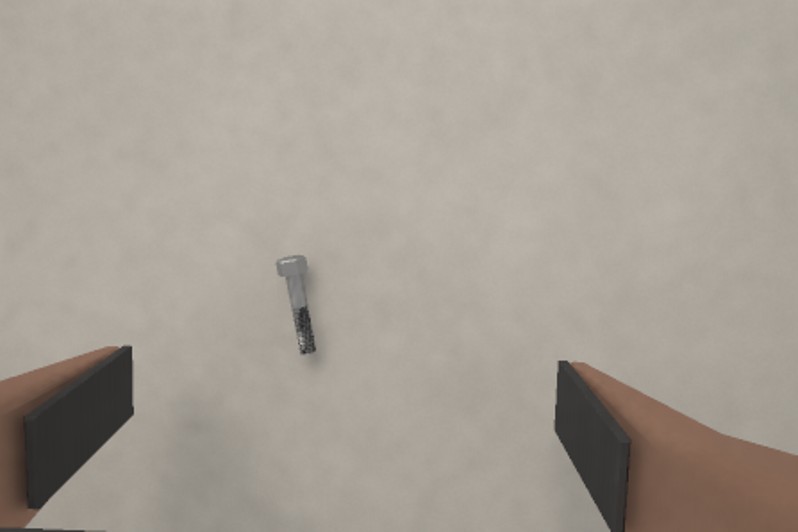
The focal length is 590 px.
Prompt: How far forward must the end effector still travel before its fingertips draw even with the bolt? I need it in m.
Response: 0.016 m

Prompt: Does the bolt lie on the left-hand or right-hand side of the gripper?
Response: Left

Prompt: Distance and direction, both horizontal and vertical, from the gripper's aim to the spot at column 665, row 316? I need it in m.
Response: 0.075 m right; 0.009 m up

